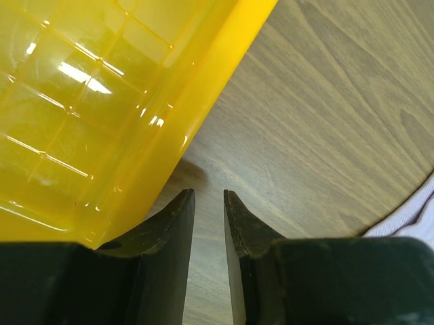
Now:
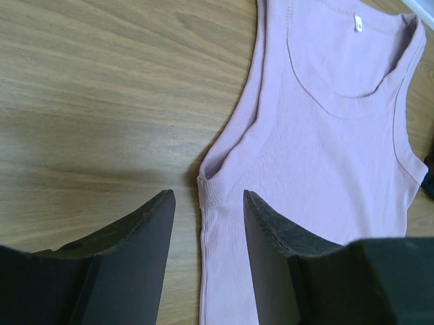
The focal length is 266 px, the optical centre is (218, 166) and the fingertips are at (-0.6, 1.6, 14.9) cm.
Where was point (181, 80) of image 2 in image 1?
[377, 164]
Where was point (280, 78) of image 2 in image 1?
out of view
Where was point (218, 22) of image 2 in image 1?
[426, 128]
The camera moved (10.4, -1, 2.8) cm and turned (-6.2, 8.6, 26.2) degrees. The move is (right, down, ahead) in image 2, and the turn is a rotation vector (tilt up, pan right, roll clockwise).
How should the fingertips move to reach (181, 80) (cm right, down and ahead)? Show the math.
Same point in image 1: (377, 164)
Lens distortion: small
With the camera's turn undone = (377, 164) rotated by (6.2, -8.6, -26.2) degrees = (308, 79)
Parallax in x = 308 - 181 = 127 px
Pixels from centre = 308 - 218 = 90 px
Depth = (focal length × move right - pixels from centre × move ahead) / parallax = (266 × 10.4 - 90 × 2.8) / 127 = (2766.4 - 252) / 127 = 2514.4 / 127 = 19.8 cm
Right of the camera = (x - centre x) × depth / focal length = (181 - 218) × 19.8 / 266 = -2.8 cm
Down from the camera = (y - centre y) × depth / focal length = (80 - 166) × 19.8 / 266 = -6.4 cm
Offset = (right, down, depth) - fingertips = (-2.8, -6.4, 19.8) - (-0.6, 1.6, 14.9) = (-2.2, -8.0, 4.9) cm
Between the fingers? no
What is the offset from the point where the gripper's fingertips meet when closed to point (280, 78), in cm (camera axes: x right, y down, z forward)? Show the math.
Same point in image 1: out of view, so can't triangulate
Depth ≈ 24.4 cm
Right of the camera = (x - centre x) × depth / focal length = (280 - 218) × 24.4 / 266 = 5.7 cm
Down from the camera = (y - centre y) × depth / focal length = (78 - 166) × 24.4 / 266 = -8.1 cm
Offset = (right, down, depth) - fingertips = (5.7, -8.1, 24.4) - (-0.6, 1.6, 14.9) = (6.3, -9.7, 9.5) cm
Between the fingers? no
